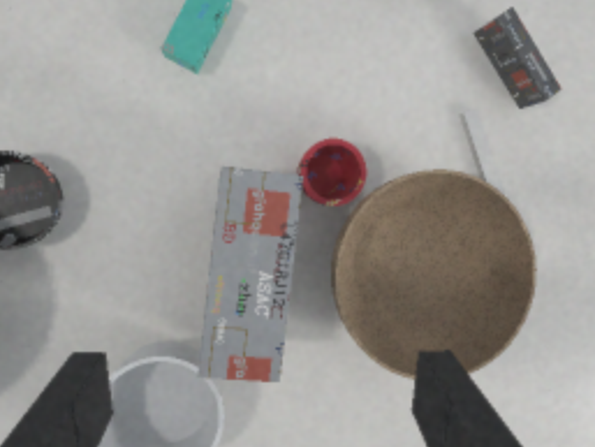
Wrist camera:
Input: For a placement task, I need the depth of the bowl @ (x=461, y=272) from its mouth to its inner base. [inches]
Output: 2.1 inches
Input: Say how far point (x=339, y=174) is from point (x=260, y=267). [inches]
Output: 4.7 inches
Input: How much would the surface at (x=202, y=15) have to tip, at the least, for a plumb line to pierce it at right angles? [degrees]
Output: 0°
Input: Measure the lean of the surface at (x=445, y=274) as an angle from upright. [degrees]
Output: 89°
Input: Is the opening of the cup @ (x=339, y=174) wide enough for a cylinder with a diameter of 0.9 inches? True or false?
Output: true
